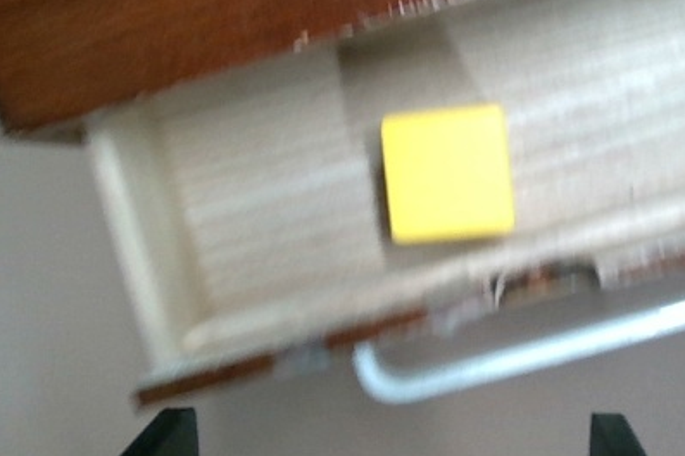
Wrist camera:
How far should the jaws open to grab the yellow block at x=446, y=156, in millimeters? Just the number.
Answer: 49
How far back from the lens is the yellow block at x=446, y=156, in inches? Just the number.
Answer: 10.5
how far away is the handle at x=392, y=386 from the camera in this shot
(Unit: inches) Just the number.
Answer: 11.4
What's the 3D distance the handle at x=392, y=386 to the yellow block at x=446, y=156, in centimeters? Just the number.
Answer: 10.4
